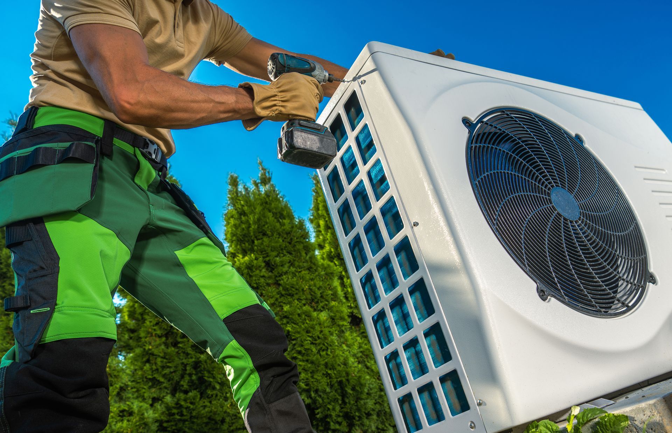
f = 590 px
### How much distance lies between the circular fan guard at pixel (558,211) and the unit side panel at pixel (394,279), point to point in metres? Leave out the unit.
0.40

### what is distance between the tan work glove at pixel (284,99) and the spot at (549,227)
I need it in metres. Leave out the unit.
0.65

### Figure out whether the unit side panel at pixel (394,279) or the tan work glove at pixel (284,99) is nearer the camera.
tan work glove

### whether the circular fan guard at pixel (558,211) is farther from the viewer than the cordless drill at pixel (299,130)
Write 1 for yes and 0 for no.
1

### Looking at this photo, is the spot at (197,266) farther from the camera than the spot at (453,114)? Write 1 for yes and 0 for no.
0

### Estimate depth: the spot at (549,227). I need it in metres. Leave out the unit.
1.29

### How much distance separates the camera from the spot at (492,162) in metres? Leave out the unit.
1.31

